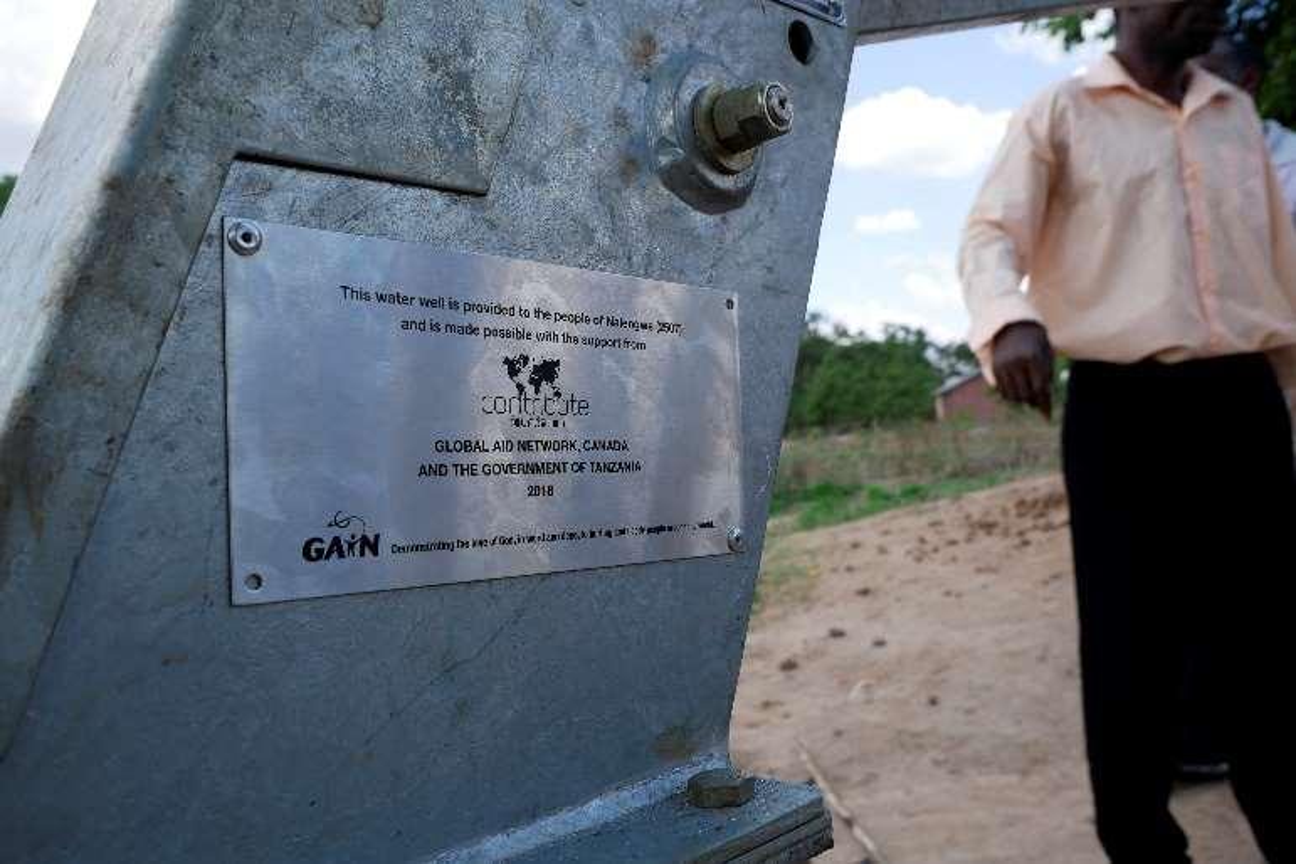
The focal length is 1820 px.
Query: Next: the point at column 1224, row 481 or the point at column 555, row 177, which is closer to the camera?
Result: the point at column 555, row 177
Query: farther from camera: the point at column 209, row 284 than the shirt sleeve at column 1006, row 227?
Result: nope
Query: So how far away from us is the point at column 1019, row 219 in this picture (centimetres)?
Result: about 328 cm
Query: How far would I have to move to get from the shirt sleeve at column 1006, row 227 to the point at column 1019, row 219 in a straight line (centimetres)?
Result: about 3 cm
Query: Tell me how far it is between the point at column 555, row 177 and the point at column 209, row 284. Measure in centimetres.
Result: about 43 cm
